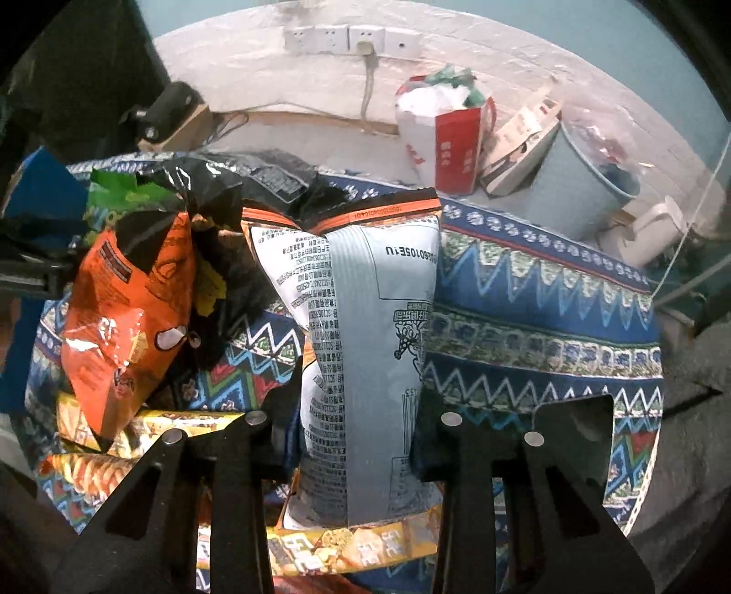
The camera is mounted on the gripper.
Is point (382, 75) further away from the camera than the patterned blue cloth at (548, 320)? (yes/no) yes
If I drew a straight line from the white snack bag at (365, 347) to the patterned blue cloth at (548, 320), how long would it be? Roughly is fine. 15 cm
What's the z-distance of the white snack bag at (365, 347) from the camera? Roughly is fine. 8 cm
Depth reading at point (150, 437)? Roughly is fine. 13 cm
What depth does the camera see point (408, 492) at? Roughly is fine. 8 cm
